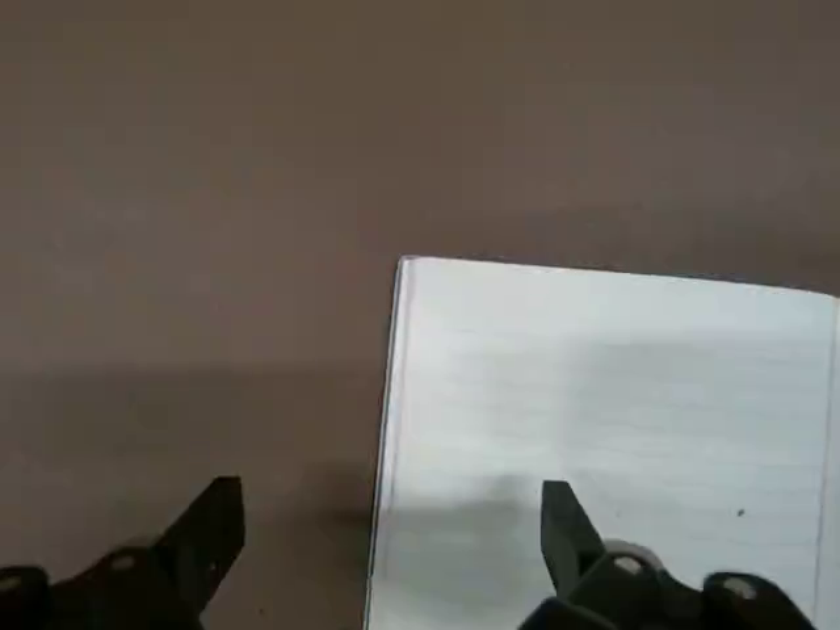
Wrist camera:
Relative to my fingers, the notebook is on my right.
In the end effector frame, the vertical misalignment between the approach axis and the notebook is 2.5 centimetres up.
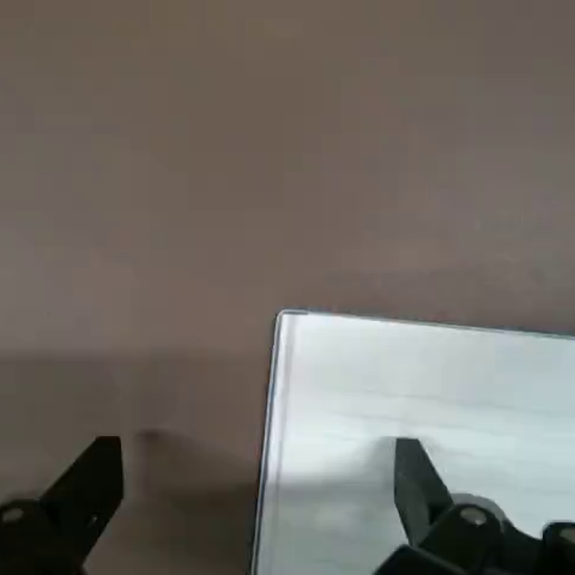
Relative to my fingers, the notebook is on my right.
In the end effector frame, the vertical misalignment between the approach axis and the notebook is 0.9 centimetres up.
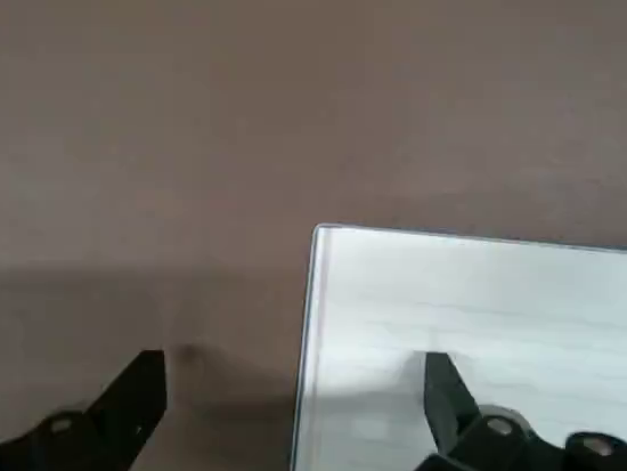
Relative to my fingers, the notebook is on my right.
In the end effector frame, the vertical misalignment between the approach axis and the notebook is 1.2 centimetres up.
